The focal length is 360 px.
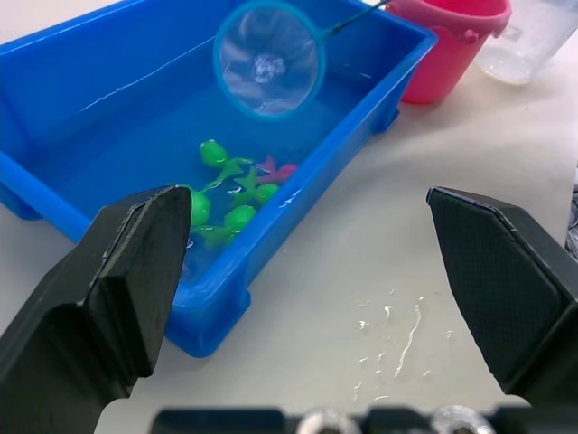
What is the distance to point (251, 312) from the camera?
20.4 centimetres

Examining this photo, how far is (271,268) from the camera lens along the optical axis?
22.2cm

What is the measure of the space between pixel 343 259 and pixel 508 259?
0.559ft

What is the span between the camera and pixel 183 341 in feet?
0.571

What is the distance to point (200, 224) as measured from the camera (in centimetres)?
22.0

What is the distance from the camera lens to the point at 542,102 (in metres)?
0.407

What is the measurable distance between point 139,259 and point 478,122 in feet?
1.294

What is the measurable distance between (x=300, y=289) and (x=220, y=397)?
74 millimetres

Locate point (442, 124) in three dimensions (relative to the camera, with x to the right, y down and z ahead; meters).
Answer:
(0.157, -0.095, 0.355)

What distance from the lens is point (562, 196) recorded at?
0.315 metres

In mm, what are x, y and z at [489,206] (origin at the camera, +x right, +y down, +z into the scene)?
(42, -2, 73)

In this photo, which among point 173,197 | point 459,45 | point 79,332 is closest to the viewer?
point 79,332

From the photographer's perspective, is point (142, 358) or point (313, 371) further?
point (313, 371)

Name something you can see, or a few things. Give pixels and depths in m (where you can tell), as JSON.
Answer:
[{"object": "pink round plastic bucket", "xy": [449, 40], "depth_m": 0.308}, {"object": "wide clear plastic cup", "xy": [537, 36]}]

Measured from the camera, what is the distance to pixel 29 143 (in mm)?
221

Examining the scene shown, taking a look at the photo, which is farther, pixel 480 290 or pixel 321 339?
pixel 321 339

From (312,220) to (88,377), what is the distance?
0.645 feet

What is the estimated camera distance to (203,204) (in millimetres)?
220
